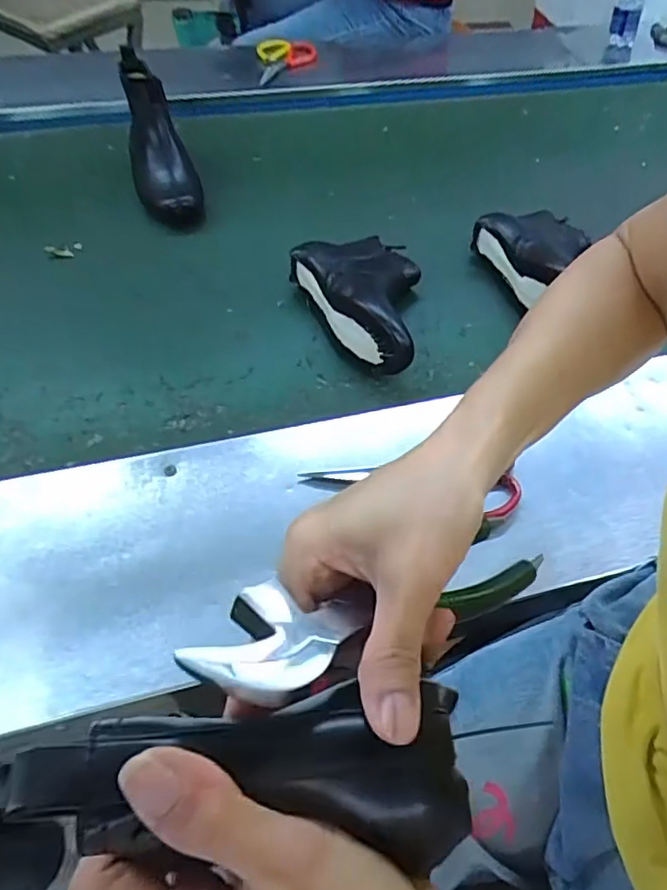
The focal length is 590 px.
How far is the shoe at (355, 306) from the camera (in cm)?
73.3
